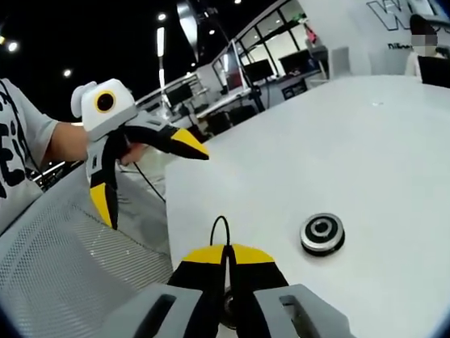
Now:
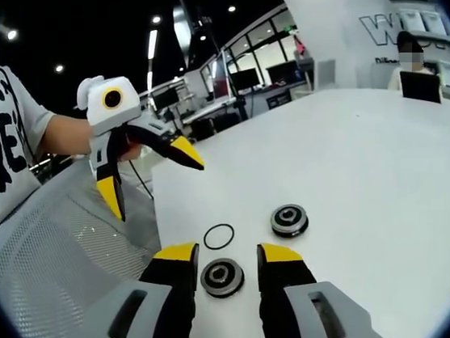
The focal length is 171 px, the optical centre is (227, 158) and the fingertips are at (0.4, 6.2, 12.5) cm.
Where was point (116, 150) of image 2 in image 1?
[114, 154]
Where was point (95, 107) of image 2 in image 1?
[89, 113]
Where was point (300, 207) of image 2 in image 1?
[336, 217]
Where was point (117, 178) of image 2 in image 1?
[112, 184]
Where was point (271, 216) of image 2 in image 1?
[301, 228]
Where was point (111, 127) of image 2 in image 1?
[108, 131]
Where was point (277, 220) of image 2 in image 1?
[308, 235]
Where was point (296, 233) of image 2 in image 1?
[330, 251]
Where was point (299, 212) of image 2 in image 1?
[335, 224]
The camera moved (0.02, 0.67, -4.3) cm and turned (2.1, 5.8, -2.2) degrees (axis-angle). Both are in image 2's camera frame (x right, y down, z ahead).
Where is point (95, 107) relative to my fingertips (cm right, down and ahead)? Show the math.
In image 1: (89, 113)
Lens distortion: too large to triangulate
Depth by eye ~ 16.3 cm
Right of the camera ~ -16.9 cm
Down from the camera ~ -6.5 cm
Offset = (right, down, depth) - fingertips = (-16.9, -6.5, 16.3) - (0.4, 6.2, 12.5) = (-17.3, -12.7, 3.8) cm
Between the fingers? no
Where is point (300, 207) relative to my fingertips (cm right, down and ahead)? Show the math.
In image 1: (336, 217)
Lens distortion: too large to triangulate
Depth by eye ~ 17.8 cm
Right of the camera ~ 8.4 cm
Down from the camera ~ 5.5 cm
Offset = (right, down, depth) - fingertips = (8.4, 5.5, 17.8) - (0.4, 6.2, 12.5) = (8.0, -0.7, 5.3) cm
Between the fingers? no
